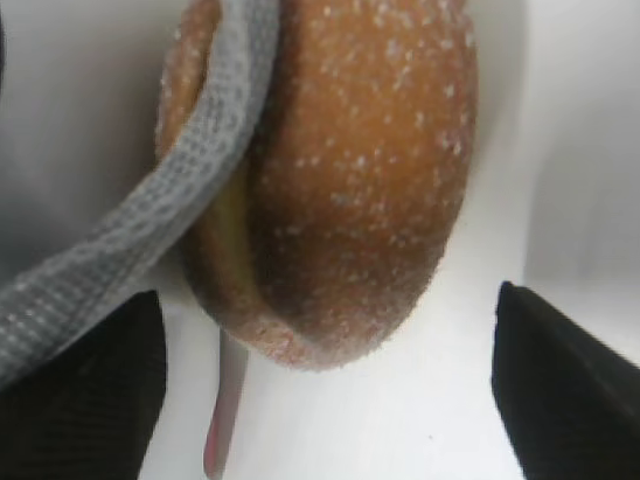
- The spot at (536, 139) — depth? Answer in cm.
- About 13.7cm.
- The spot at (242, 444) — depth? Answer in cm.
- About 21.7cm.
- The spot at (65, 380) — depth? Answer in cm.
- About 8.6cm.
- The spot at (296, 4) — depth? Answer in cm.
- About 9.2cm.
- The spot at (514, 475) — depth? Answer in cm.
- About 15.8cm.
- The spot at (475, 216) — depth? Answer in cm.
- About 14.9cm.
